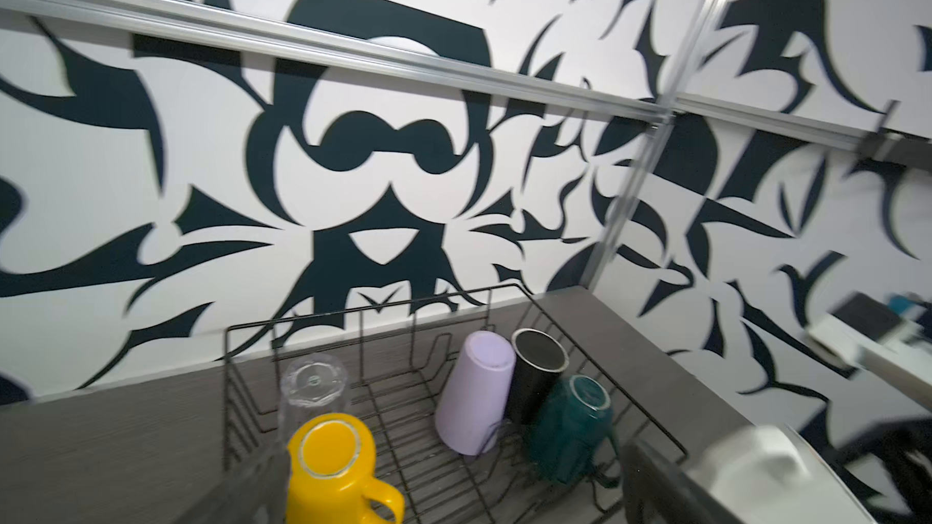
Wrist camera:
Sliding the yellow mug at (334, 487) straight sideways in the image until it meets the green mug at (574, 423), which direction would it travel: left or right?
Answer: right
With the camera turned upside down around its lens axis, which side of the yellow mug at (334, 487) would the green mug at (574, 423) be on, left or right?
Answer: left
